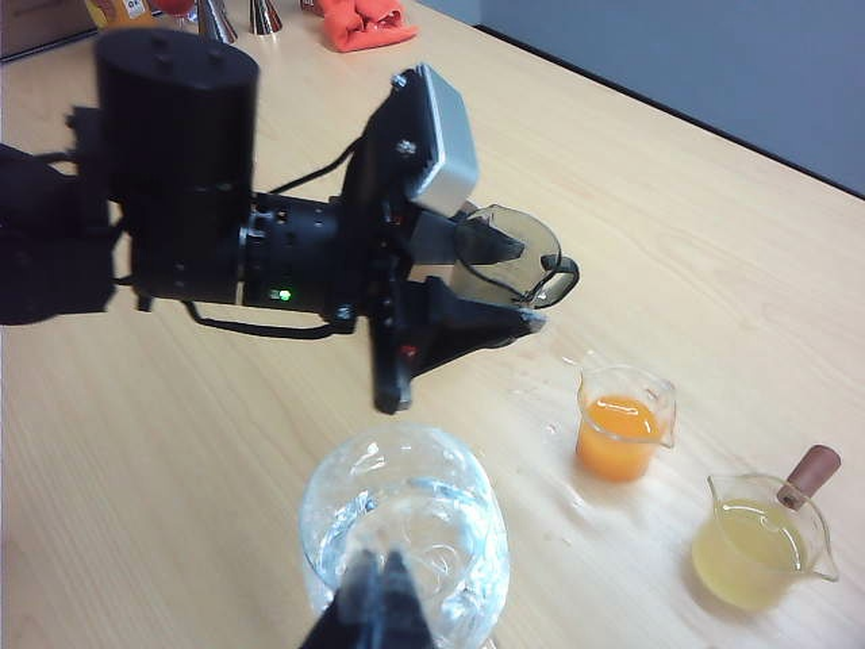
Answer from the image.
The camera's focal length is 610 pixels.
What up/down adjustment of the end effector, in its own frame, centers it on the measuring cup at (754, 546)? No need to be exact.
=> down by 215mm
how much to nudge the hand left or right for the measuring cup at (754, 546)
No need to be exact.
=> right by 186mm
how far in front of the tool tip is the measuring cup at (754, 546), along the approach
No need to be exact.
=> about 178mm
